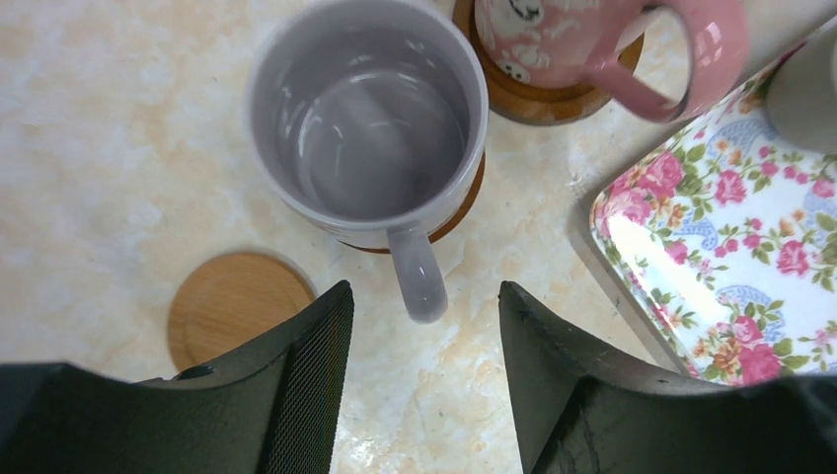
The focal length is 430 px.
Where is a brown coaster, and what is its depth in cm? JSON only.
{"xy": [245, 291], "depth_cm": 24.7}
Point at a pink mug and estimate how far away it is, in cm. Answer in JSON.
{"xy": [556, 41], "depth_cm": 18.2}
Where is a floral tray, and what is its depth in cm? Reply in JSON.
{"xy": [713, 221], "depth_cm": 24.3}
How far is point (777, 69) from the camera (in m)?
0.24
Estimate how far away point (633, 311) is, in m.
0.25
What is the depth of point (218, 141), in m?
0.25
